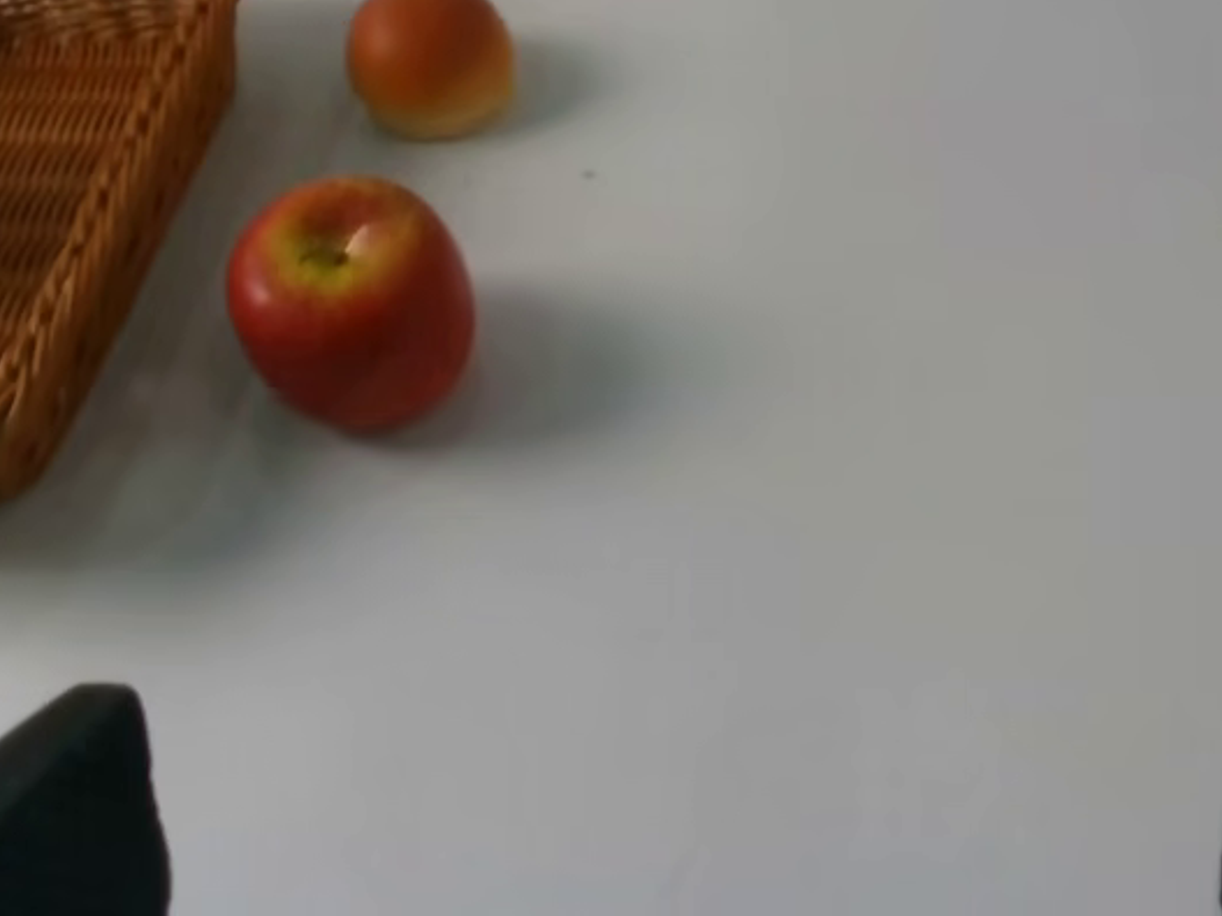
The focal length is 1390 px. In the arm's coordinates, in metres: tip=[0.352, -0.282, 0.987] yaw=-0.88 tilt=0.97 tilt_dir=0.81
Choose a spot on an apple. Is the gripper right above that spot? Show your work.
Apple: at (353, 300)
Going straight down, the gripper lands: below the picture
Offset right in the picture ≈ -0.130 m
Offset up in the picture ≈ 0.215 m
Picture right, in the arm's axes = (cos(yaw), sin(yaw)) = (cos(-0.88), sin(-0.88)) = (0.637, -0.771)
Picture up, in the arm's axes = (-sin(yaw), cos(yaw)) = (0.771, 0.637)
Move = offset right × picture right + offset up × picture up = -0.130 × (0.637, -0.771) + 0.215 × (0.771, 0.637) = (0.083, 0.237) m
Target = tip + move = (0.352, -0.282) + (0.083, 0.237) = (0.435, -0.045) m
Length of the move = √(0.083² + 0.237²) = 0.251 m
Lined up (within 0.02 m)? 0.251 ≥ 0.02, so no
